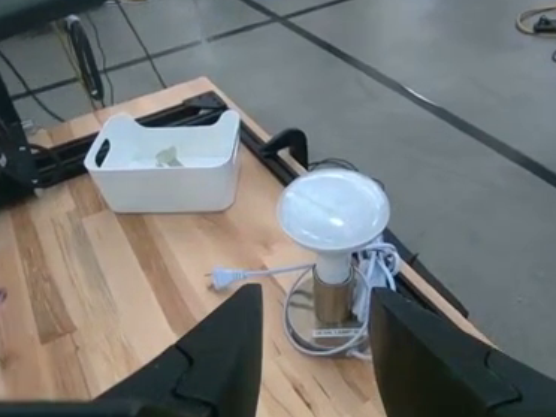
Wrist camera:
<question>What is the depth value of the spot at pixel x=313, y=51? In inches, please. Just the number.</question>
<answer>121.6</answer>
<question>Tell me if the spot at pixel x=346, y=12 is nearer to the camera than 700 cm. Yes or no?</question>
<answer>Yes.</answer>
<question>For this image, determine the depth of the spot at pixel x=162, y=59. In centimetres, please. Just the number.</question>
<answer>317.1</answer>
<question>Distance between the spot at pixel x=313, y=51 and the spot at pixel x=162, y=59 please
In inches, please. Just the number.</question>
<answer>38.4</answer>
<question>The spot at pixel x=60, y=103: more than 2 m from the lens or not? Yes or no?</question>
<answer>Yes.</answer>
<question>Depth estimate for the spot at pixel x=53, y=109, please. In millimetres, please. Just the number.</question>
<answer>2675</answer>
